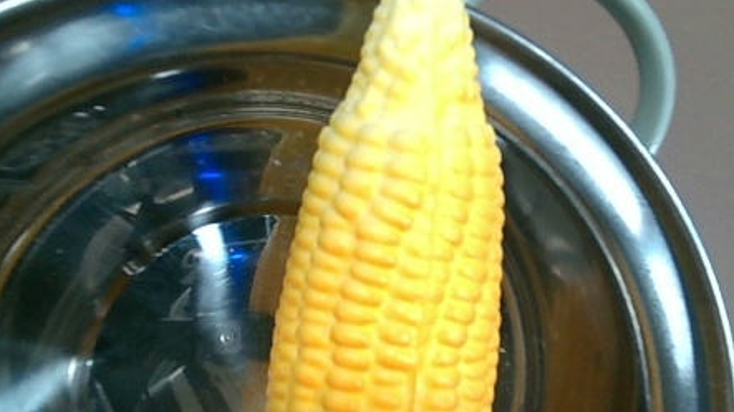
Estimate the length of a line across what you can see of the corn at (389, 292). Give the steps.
Actual size ≈ 4.2 cm
Edge pixels: (284, 280), (500, 305)
Size in the image = √((500 − 284)² + (305 − 280)²) = 217 px
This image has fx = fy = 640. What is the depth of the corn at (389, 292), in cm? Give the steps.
Distance = focal length × actual size ÷ size in the image = 640 × 4.2 ÷ 217 = 12.4 cm
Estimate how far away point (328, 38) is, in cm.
15.1
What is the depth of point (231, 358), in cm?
23.3
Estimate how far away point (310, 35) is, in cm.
15.1
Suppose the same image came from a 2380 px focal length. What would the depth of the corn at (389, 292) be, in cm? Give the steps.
Distance = focal length × actual size ÷ size in the image = 2380 × 4.2 ÷ 217 = 46.1 cm
